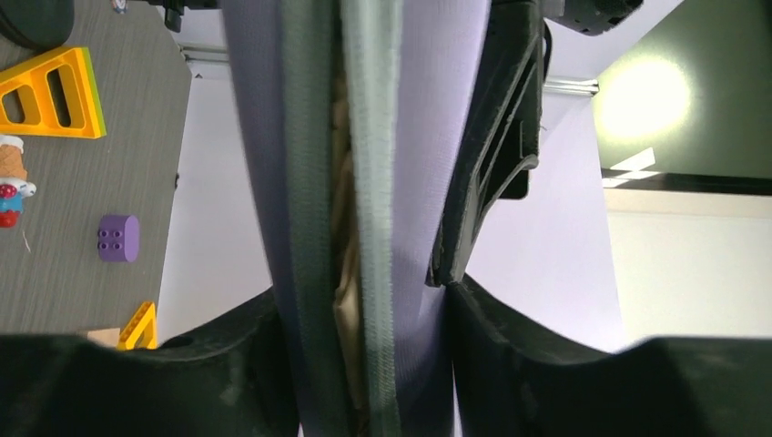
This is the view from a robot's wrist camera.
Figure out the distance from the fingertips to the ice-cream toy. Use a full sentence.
The gap between the jaw tips and the ice-cream toy is about 35.7 centimetres.
